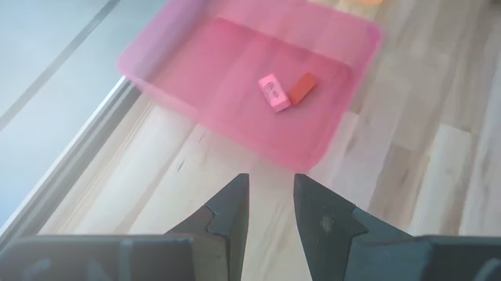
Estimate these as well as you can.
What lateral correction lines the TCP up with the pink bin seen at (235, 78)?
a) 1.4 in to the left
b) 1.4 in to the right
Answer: a)
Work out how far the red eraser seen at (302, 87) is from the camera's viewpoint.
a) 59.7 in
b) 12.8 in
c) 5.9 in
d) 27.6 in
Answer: b)
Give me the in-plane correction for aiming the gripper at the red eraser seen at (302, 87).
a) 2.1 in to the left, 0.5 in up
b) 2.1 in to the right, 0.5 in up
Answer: b)
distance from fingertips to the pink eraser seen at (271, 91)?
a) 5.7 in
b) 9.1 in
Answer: b)
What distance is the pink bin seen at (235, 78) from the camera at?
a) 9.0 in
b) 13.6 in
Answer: b)
